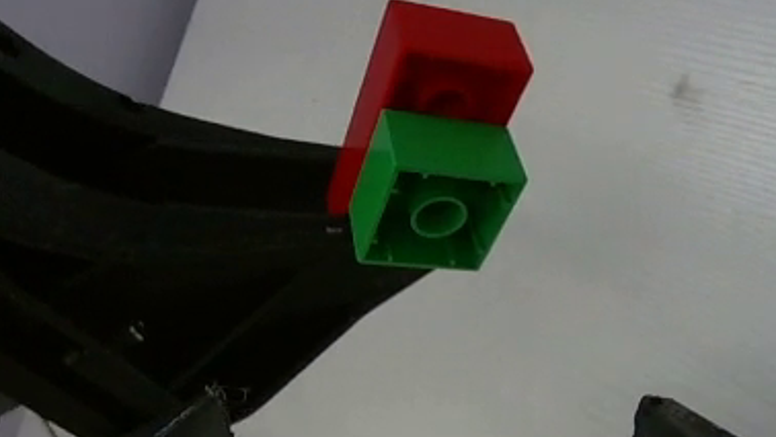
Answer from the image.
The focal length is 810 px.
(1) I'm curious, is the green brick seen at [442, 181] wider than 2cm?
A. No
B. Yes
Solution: B.
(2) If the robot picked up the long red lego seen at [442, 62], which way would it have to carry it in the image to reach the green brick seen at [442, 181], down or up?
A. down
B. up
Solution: A.
